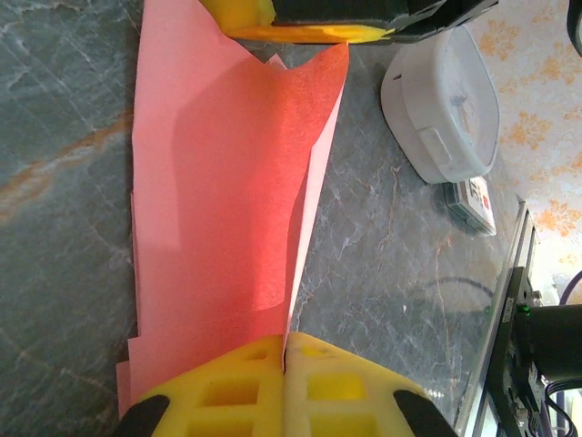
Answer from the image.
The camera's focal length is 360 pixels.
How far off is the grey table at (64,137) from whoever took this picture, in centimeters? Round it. roughly 8 cm
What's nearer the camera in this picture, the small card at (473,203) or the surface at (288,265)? the surface at (288,265)
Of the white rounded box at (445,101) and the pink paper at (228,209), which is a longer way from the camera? the white rounded box
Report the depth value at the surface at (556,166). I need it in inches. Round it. roughly 21 in
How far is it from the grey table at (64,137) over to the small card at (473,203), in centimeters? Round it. roughly 29 cm
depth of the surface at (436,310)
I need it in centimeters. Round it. roughly 22 cm
